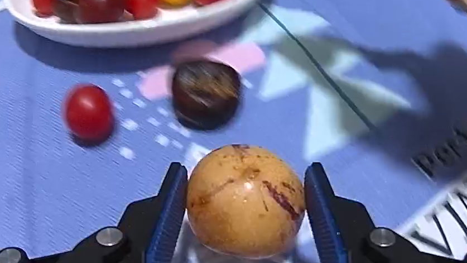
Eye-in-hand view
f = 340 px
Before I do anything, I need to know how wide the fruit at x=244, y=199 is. about 42 mm
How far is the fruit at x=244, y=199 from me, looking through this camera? about 108 mm
